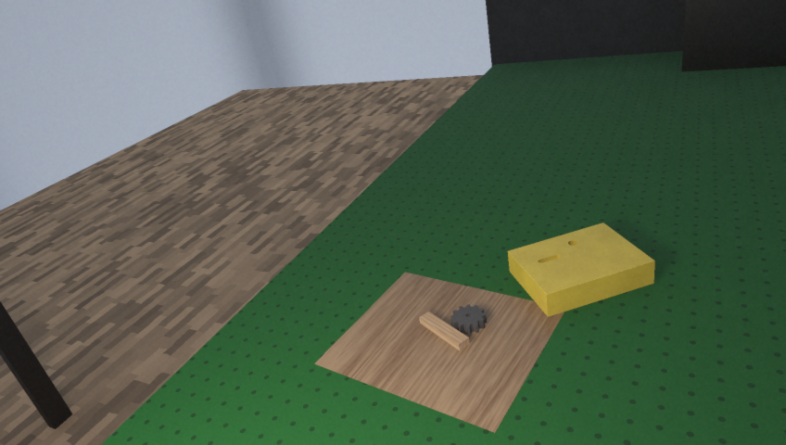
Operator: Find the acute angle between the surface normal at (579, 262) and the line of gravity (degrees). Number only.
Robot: 0
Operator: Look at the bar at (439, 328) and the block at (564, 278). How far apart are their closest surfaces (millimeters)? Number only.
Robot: 125
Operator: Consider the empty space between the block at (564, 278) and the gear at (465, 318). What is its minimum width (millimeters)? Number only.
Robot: 83
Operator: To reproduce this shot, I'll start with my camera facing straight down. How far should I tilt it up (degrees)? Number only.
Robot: 62
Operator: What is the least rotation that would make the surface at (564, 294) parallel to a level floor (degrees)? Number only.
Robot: 89
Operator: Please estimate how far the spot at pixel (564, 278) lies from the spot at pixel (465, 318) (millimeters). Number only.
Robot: 158
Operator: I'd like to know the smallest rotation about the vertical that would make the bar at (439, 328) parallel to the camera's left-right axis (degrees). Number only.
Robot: 54
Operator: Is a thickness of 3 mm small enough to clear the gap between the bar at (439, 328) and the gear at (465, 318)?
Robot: yes
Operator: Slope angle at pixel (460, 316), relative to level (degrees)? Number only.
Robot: 1
